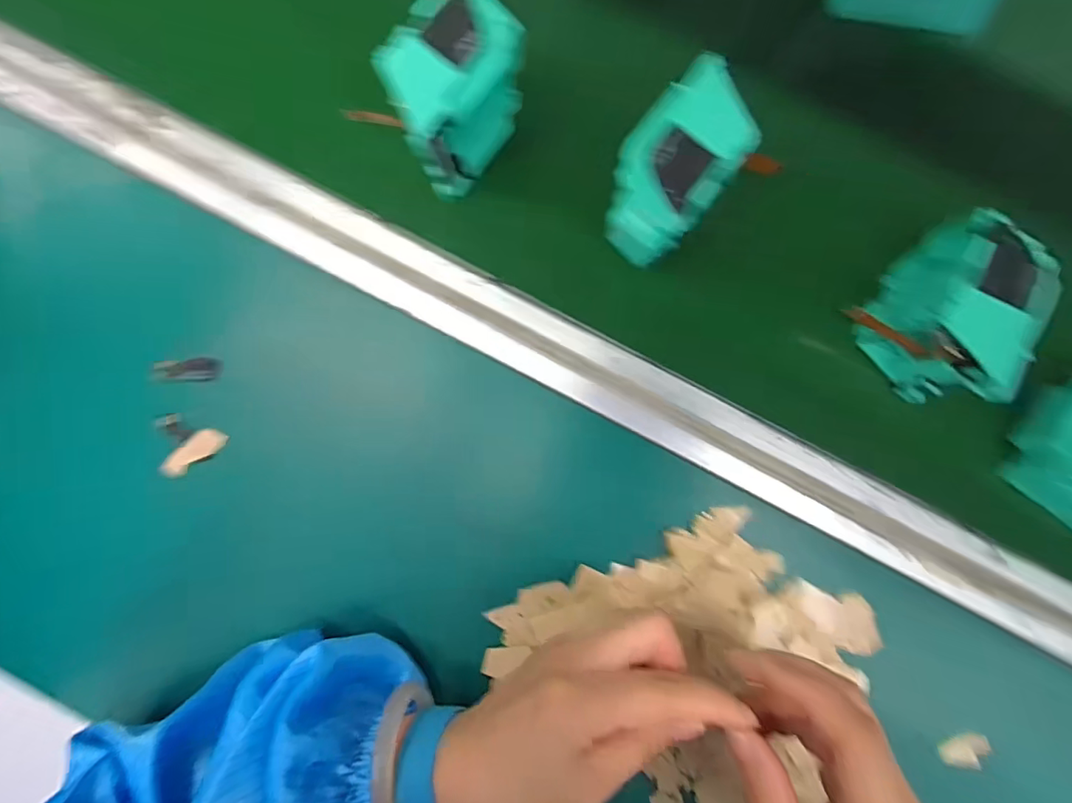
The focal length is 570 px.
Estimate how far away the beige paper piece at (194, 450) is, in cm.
33.2
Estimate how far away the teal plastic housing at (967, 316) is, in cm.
28.8
